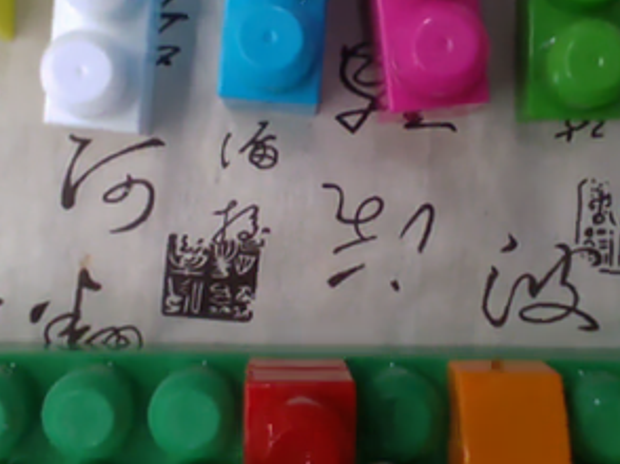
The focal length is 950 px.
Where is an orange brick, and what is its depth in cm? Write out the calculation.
Position in the image: (509, 412)
Edge pixels: (450, 451), (570, 451)
Span in pixels = 570 - 450 = 120 px
Actual span ≈ 3.4 cm
Depth = focal length × actual span / span in pixels = 950 × 3.4 / 120 = 26.9 cm
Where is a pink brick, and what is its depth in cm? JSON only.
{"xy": [429, 30], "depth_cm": 26.7}
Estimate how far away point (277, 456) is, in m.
0.236
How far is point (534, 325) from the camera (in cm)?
32.3
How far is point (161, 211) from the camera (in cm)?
32.1
